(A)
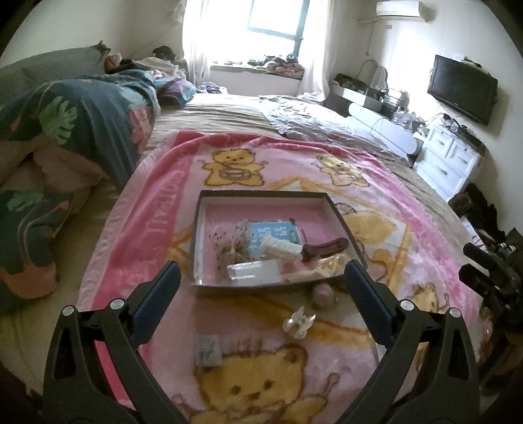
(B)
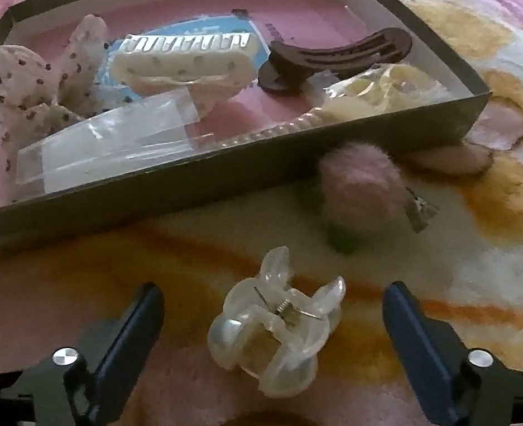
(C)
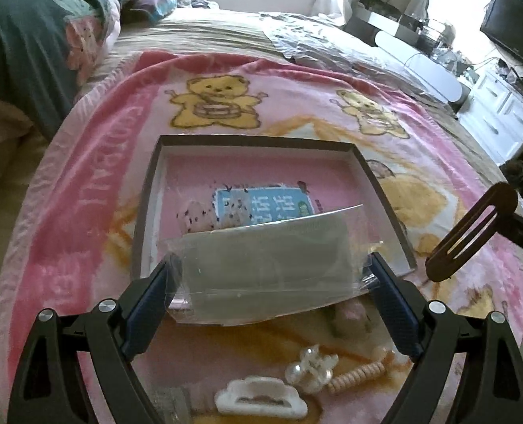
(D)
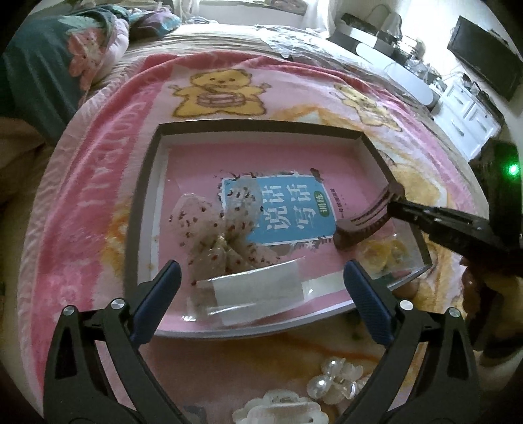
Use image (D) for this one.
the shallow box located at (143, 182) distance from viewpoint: 17.4 cm
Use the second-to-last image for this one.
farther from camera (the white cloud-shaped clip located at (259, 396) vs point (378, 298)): the white cloud-shaped clip located at (259, 396)
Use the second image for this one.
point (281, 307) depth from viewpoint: 10.2 cm
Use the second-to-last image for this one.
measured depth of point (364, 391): 18.3 cm
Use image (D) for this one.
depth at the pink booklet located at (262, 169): 24.3 cm
